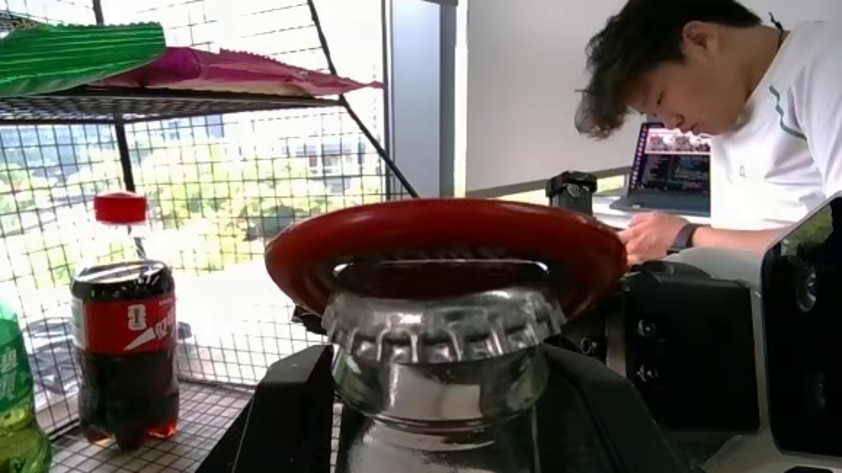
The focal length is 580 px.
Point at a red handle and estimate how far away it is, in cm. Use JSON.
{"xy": [578, 249], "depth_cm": 7.1}
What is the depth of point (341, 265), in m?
0.076
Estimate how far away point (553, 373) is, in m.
0.088
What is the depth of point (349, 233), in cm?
7.0
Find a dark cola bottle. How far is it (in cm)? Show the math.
Position in the image: (122, 290)
Endpoints: (120, 192), (128, 447)
Size in pixels = sqrt((128 - 120)^2 + (447 - 192)^2) = 255 px
Actual size ≈ 15.9 cm
Depth = focal length * actual size / size in pixels = 580 * 15.9 / 255 = 36.2 cm
